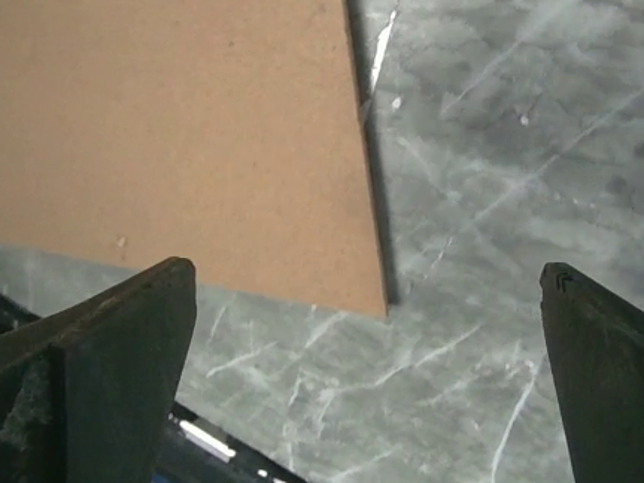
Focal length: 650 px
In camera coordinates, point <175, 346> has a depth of 14.2 cm.
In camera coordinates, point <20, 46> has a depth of 24.0 cm.
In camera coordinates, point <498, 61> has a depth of 15.8 cm.
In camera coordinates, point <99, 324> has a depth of 10.6 cm.
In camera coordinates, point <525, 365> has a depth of 20.6 cm.
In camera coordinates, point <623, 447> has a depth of 9.4 cm.
